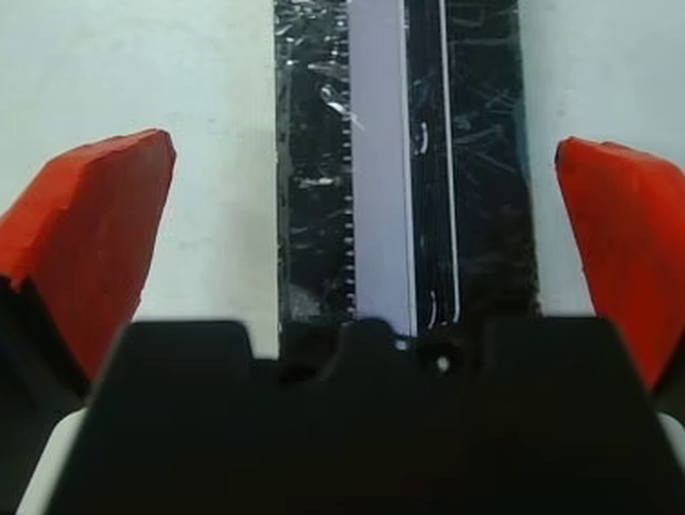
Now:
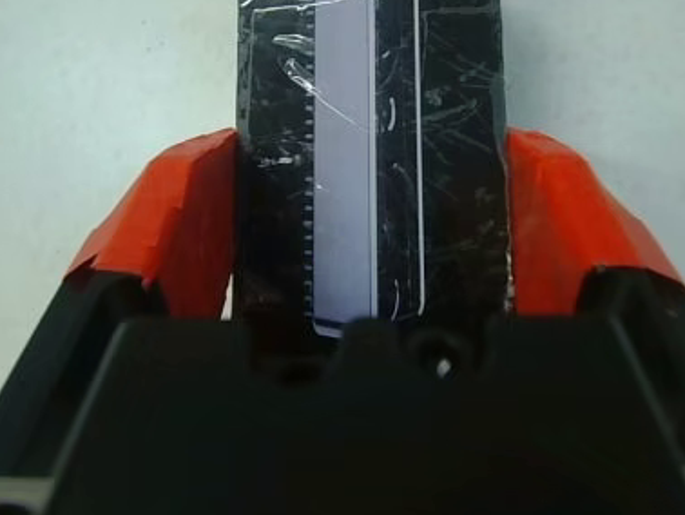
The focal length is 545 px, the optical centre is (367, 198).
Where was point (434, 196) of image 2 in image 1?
moved
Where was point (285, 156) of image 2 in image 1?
moved
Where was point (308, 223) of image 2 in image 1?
moved
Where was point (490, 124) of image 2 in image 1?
moved
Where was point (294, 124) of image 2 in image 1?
moved
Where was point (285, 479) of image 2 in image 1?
on the gripper
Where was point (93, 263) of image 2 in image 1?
on the gripper
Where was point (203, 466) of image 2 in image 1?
on the gripper
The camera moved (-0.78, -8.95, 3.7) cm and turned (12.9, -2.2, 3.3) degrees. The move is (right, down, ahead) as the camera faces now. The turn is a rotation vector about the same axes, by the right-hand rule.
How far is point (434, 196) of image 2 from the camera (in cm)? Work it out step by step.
Match in image 1: it moved, so can't triangulate
Estimated depth ≈ 11.1 cm
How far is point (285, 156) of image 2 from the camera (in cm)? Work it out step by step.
Match in image 1: it moved, so can't triangulate
Estimated depth ≈ 11.6 cm
